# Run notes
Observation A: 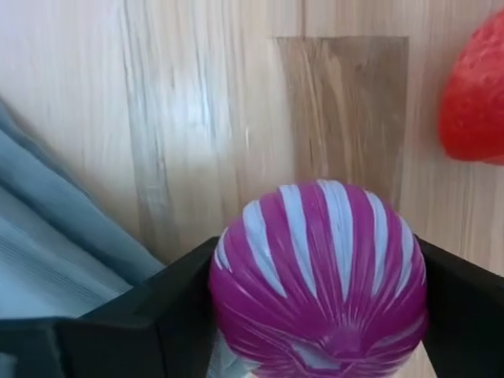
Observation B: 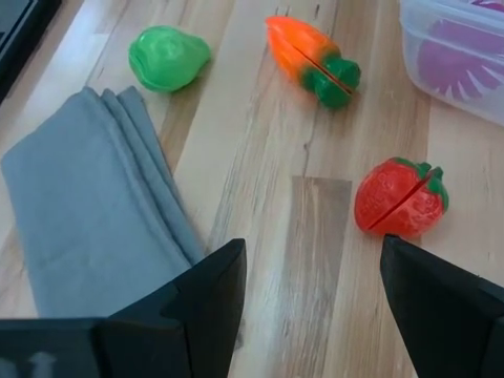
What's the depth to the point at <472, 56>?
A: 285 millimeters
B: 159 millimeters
B
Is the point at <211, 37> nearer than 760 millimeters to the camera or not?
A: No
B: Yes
B
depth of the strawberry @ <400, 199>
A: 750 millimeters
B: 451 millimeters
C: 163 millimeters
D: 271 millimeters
C
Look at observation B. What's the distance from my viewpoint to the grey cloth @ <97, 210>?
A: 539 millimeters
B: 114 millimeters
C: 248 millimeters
C
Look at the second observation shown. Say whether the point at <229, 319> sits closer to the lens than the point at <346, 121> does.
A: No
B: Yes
B
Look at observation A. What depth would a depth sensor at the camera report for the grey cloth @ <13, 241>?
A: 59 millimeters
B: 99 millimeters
B
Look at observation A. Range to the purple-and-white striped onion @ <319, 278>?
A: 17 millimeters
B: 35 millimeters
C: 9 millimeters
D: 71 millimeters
D
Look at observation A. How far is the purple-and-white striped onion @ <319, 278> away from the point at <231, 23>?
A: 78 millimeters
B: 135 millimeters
A
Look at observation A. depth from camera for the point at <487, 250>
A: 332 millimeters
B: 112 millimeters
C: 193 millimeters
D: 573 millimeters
B
